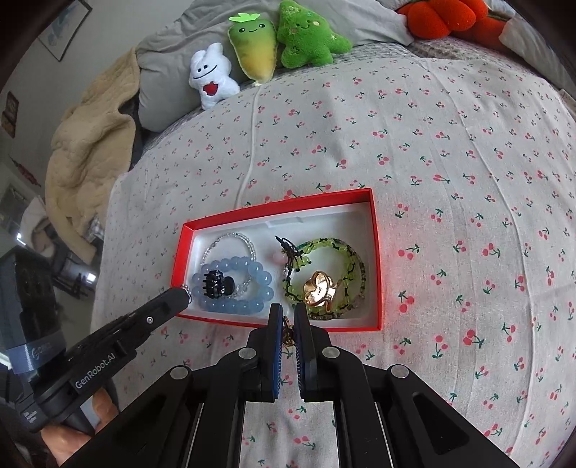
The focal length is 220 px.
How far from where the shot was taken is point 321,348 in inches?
3.20

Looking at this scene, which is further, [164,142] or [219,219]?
[164,142]

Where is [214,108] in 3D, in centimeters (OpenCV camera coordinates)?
(-15.2, -29.5, 36.3)

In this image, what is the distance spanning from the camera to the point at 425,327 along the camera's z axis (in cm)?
13.8

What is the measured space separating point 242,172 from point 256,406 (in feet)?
0.927

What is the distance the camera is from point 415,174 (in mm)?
185

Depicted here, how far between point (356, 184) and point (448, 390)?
0.197m

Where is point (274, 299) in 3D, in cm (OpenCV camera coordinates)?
(-1.1, 3.4, 16.2)

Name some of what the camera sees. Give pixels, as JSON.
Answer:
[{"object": "red box", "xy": [374, 259]}]

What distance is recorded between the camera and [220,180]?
306 millimetres

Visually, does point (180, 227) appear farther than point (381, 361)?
Yes

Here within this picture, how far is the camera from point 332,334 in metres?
0.168

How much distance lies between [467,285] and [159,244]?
38.9cm

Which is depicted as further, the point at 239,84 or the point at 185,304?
the point at 239,84

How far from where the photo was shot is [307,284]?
0.478 feet

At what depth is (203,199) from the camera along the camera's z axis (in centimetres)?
29.6

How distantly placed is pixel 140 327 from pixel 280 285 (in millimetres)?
107

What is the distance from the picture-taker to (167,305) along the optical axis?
0.475 feet
